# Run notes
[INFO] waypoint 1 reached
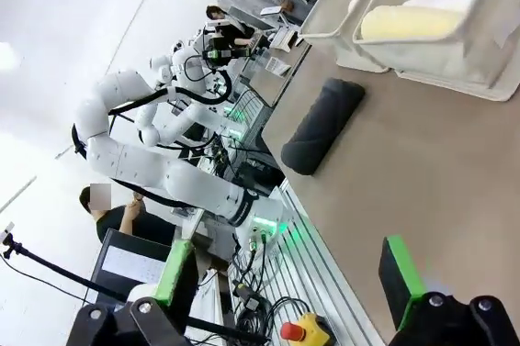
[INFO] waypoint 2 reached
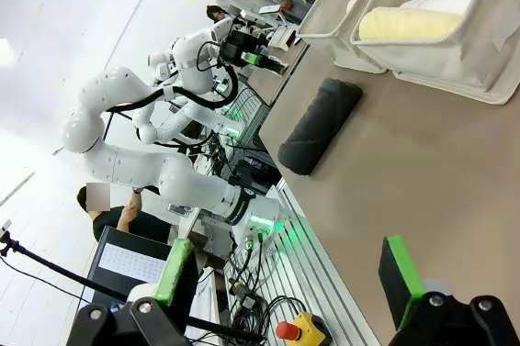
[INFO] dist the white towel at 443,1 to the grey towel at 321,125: 33.6 cm
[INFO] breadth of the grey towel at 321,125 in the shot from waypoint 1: 7.7 cm
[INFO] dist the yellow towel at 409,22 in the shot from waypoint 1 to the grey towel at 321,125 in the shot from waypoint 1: 30.0 cm
